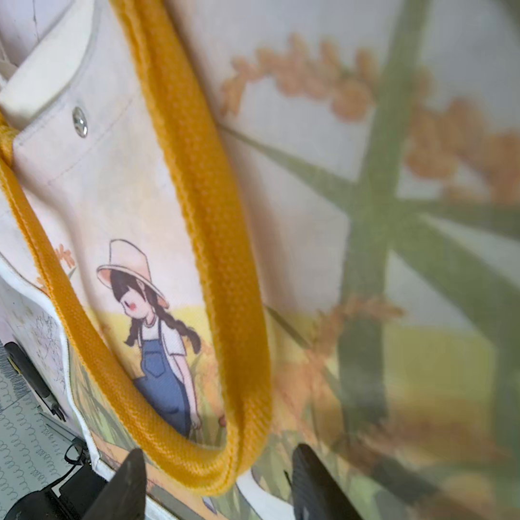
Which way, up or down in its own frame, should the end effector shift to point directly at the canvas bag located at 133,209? up
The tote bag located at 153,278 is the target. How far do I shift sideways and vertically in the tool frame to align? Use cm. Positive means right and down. -2.8, -2.7
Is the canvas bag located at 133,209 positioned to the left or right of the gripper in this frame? left
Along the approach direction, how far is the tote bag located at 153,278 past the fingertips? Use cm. 6.1
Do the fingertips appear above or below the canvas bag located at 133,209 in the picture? Below.
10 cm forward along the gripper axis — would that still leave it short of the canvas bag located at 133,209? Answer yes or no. No.
